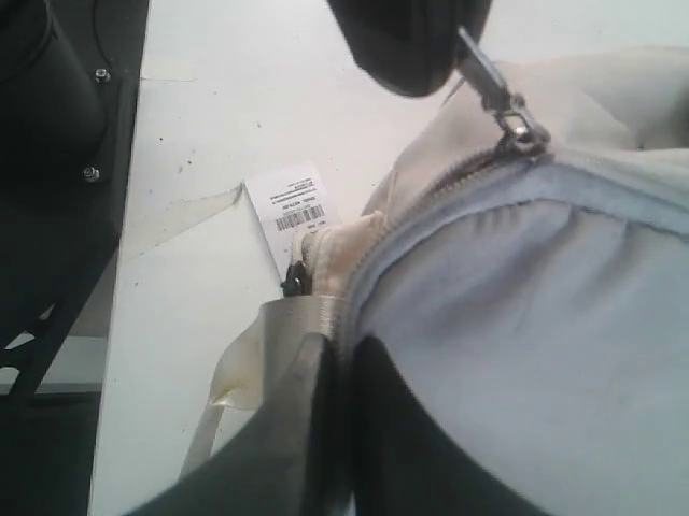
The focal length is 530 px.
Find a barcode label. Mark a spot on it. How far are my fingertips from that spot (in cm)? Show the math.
Where the fingertips would meet: pixel (340, 375), depth ≈ 12.0 cm
Barcode label: pixel (289, 210), depth ≈ 33.1 cm
Ahead = object depth - fingertip depth = 33.1 - 12.0 = 21.1 cm
Right of the fingertips ≈ -3.3 cm
Down from the fingertips ≈ -4.8 cm
Distance = √(ahead² + right² + down²) = √(21.1² + (-3.3)² + (-4.8)²) = 21.9 cm
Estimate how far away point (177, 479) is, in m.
0.271
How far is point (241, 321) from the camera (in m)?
0.304
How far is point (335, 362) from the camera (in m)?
0.104
